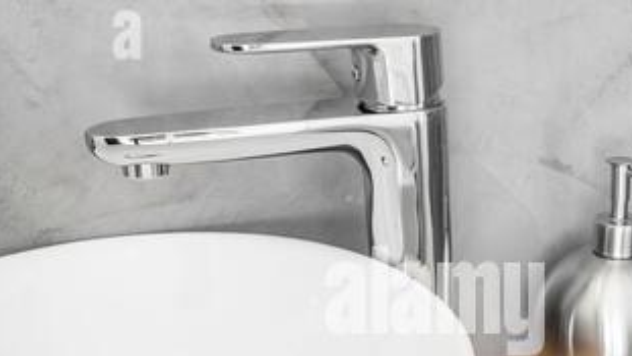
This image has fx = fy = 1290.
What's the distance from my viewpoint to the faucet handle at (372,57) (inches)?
28.6
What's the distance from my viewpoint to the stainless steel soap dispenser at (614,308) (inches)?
31.3
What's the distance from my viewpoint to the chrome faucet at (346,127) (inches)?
29.1
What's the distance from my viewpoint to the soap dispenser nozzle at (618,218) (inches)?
31.9
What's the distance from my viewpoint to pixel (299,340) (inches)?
30.1
